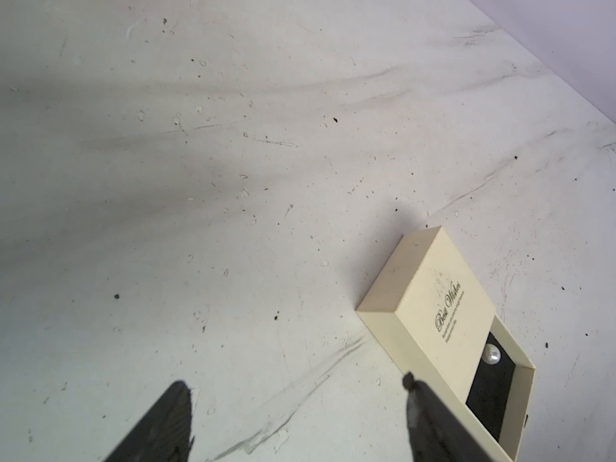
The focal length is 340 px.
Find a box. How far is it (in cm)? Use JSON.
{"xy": [428, 312], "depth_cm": 21.6}
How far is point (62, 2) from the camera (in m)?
0.177
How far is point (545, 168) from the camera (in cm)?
43.8
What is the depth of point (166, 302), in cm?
17.2
